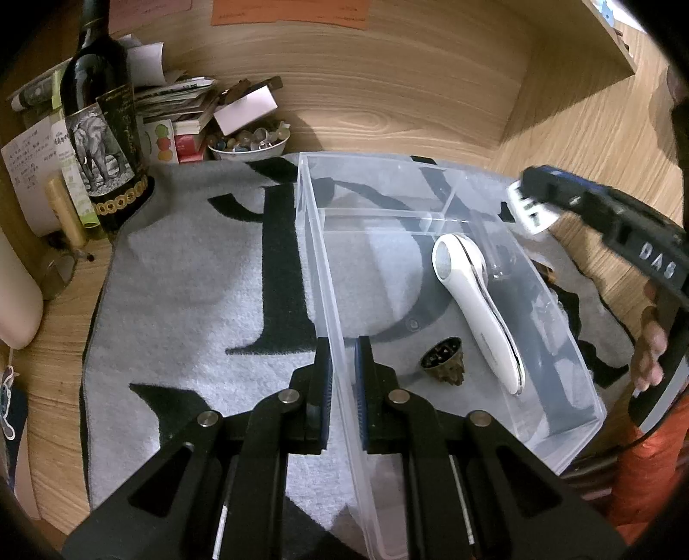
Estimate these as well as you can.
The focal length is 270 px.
Q1. Find the depth of the point at (330,172).
A1. Roughly 21.1 cm

Q2. How far does the camera sit from the grey towel at (194,293)?
A2. Roughly 18.4 cm

Q3. From the viewpoint of this shot, is the point at (399,427) under 4.3 cm away?
A3. No

Q4. i need the depth for the point at (122,249)
A4. Roughly 18.1 cm

Q5. Does the camera see the point at (337,155) at a greater distance than the point at (378,250)?
A5. No

